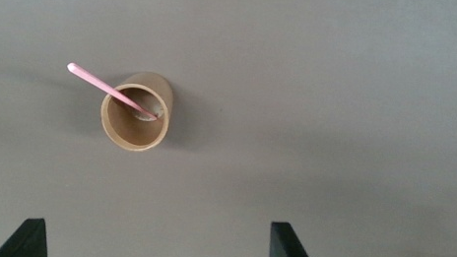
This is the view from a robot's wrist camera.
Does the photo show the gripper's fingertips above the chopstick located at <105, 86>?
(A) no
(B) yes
(A) no
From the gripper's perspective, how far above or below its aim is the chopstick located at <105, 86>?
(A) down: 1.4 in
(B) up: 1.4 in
(B) up: 1.4 in
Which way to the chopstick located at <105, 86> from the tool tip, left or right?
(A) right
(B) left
(B) left
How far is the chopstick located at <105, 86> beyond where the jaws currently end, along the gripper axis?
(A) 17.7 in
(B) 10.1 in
(B) 10.1 in
